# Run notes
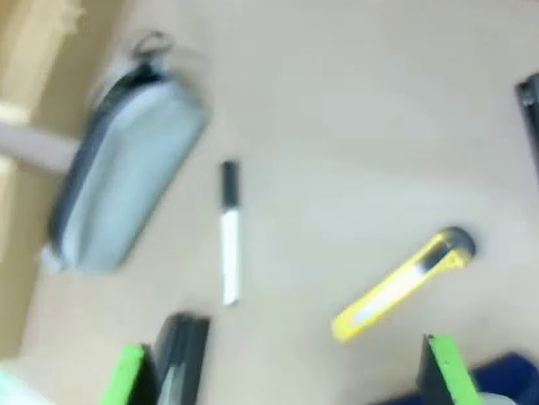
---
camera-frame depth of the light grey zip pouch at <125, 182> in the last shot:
43.1 centimetres
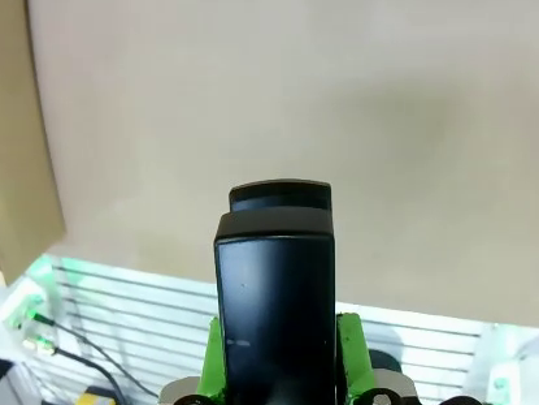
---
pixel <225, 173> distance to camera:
33.4 centimetres
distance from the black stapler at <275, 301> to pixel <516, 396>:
47.4 centimetres
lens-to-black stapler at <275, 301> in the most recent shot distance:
10.9 centimetres
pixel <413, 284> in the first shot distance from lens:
39.6 centimetres
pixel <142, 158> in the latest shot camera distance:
34.7 centimetres
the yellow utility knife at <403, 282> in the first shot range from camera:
40.1 centimetres
